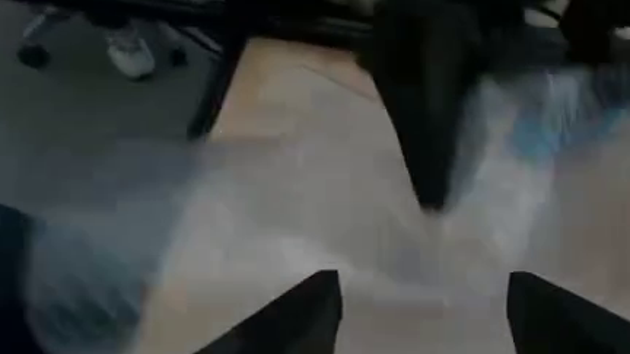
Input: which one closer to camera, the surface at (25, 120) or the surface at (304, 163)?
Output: surface at (304, 163)
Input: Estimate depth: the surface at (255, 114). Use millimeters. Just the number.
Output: 466
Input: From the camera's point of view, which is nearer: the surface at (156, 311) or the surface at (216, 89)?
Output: surface at (156, 311)
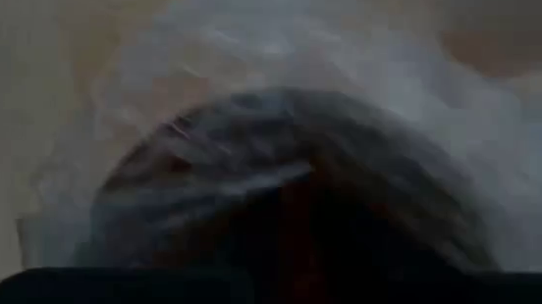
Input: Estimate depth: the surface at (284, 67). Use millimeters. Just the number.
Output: 164
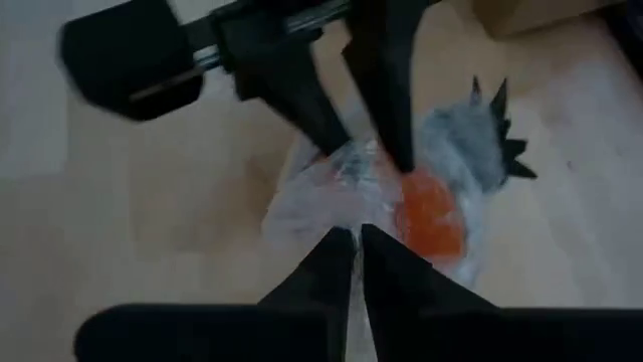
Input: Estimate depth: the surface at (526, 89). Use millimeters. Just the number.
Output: 357
